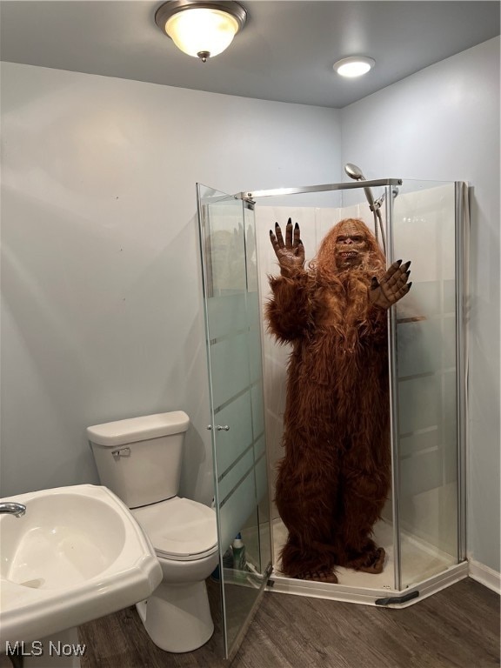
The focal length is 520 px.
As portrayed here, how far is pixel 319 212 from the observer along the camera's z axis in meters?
2.65

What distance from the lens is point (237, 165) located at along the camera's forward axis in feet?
8.82

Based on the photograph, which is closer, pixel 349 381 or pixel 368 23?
pixel 368 23

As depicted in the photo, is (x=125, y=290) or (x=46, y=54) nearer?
(x=46, y=54)

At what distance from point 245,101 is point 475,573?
2.51m

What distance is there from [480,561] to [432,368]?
2.94 feet

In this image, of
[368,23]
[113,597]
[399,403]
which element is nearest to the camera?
[113,597]

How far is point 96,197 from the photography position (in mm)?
2336

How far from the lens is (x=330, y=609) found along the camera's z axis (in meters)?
2.20

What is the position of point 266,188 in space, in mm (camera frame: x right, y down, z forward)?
(86, -779, 2805)

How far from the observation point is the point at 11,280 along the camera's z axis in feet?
7.14

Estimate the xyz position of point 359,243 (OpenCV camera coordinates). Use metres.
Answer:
(0.48, -0.40, 2.32)

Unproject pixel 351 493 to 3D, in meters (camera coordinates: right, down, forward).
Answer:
(0.45, 0.71, 2.33)

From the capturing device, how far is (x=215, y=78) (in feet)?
7.84

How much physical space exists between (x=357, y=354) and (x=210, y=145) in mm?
1261

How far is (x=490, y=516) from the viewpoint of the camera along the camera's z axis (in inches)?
90.0

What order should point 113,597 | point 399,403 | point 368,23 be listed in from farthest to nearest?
point 399,403, point 368,23, point 113,597

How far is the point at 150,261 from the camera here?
249 cm

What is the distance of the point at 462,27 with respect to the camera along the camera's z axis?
196 centimetres

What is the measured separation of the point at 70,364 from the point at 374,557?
1.64 m

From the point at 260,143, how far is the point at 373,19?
3.20ft

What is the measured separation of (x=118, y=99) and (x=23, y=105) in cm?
41
